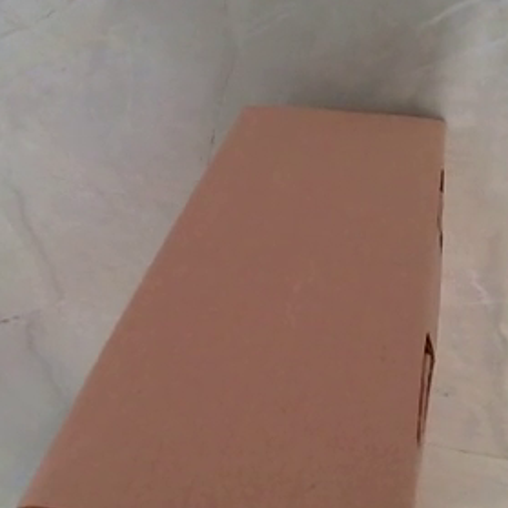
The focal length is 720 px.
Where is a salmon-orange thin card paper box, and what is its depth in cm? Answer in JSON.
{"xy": [221, 487], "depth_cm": 7.4}
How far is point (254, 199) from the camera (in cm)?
11.2
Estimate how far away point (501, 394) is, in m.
0.171
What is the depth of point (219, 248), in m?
0.102
